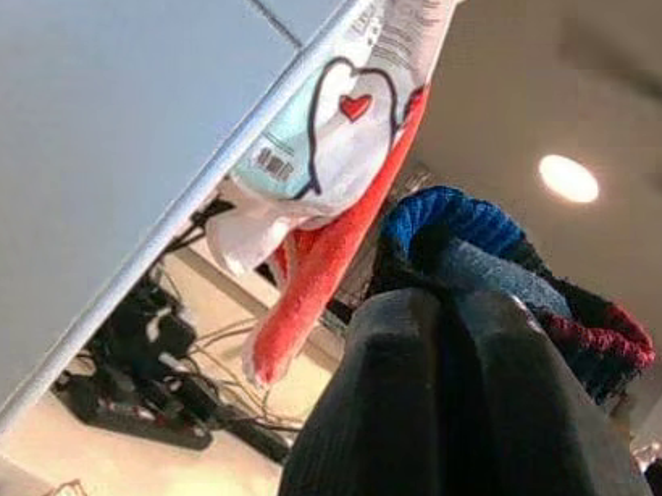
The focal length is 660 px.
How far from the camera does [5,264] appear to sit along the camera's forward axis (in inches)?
11.51

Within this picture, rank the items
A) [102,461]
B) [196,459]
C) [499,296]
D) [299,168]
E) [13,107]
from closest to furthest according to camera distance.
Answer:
[499,296] < [13,107] < [299,168] < [102,461] < [196,459]

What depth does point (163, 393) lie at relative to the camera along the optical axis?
82.6 centimetres

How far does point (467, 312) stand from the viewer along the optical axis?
83 millimetres

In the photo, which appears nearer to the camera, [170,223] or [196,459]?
[170,223]

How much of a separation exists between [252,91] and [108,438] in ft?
1.680

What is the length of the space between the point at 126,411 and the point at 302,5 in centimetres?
56.9

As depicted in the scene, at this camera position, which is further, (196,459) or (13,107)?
(196,459)

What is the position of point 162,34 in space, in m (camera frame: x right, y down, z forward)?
(-0.075, -0.095, 0.300)

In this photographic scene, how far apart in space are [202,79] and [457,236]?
22.4cm

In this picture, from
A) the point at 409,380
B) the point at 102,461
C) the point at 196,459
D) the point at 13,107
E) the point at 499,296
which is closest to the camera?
the point at 409,380

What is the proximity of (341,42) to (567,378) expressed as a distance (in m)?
0.351

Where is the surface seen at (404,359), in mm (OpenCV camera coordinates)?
(8, 12, 68)

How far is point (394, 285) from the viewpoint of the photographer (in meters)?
0.099

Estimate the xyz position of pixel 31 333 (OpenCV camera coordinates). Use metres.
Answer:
(-0.134, 0.039, 0.302)

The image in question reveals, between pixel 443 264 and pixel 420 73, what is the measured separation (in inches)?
13.24

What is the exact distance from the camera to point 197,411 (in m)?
0.836

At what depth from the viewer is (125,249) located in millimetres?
312

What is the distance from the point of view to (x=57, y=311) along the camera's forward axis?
0.305 meters

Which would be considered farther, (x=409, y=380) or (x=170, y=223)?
(x=170, y=223)

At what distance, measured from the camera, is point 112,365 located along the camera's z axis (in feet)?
2.624

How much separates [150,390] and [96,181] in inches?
22.11

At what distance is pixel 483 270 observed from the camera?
11.1 cm
